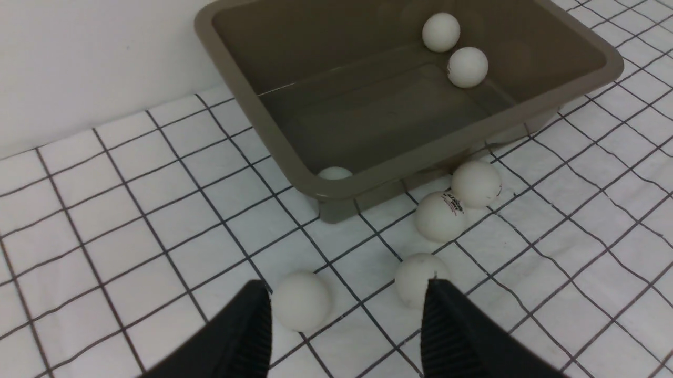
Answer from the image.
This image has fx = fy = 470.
### how far apart point (421,91) and point (253,61)
a: 25.3 cm
b: 17.5 cm
c: 36.6 cm
b

### Can you tell how far point (585,297) is from the camera?
a: 110.0 cm
b: 36.4 cm
c: 191.4 cm
d: 63.3 cm
b

### What distance separates point (253,61) from the camera?
a: 272.8 cm
b: 149.4 cm
c: 81.8 cm
d: 44.8 cm
d

### For point (165,352) and point (538,214), which is farther from the camera?
a: point (538,214)
b: point (165,352)
a

